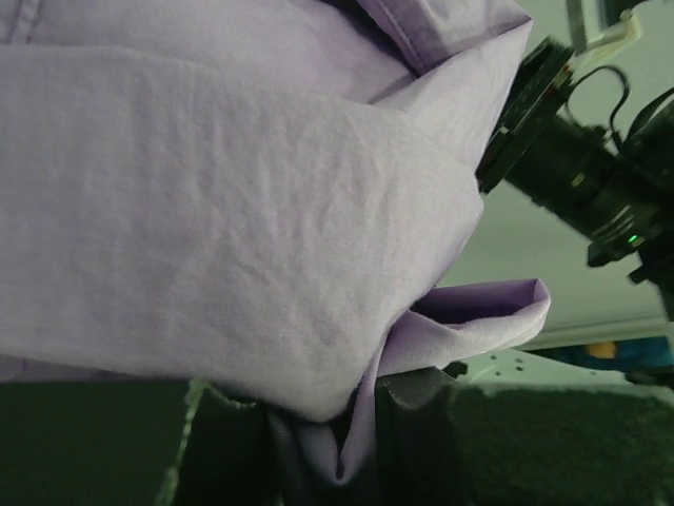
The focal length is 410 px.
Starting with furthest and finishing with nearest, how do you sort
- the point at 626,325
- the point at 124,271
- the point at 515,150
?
the point at 626,325 → the point at 515,150 → the point at 124,271

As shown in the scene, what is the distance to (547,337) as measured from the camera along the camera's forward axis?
78.4cm

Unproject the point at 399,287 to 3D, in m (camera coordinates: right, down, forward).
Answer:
(0.013, 0.006, 0.091)

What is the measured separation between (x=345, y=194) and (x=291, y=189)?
0.037 ft

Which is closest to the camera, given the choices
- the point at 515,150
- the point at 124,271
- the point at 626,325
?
the point at 124,271

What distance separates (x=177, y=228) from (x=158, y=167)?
0.013 m

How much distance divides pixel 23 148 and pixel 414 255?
0.081 m

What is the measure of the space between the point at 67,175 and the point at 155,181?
0.016 m

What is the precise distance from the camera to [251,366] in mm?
76

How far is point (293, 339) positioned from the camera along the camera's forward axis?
79 millimetres

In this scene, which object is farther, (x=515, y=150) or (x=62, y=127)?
(x=515, y=150)

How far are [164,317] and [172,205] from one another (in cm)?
2.1

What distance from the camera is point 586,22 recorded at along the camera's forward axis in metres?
0.262

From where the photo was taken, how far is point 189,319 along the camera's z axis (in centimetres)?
7.7

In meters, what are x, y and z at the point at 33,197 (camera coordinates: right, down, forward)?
(-0.058, -0.012, 0.077)

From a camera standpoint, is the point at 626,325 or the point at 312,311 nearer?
the point at 312,311

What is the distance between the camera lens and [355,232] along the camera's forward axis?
86 millimetres

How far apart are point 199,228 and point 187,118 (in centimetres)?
2.3

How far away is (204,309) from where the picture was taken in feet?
0.253

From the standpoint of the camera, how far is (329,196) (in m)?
0.085

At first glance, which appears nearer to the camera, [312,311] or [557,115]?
[312,311]

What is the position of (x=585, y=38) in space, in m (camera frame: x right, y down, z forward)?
(0.160, -0.144, 0.267)

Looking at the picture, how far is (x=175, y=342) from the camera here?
0.076 m
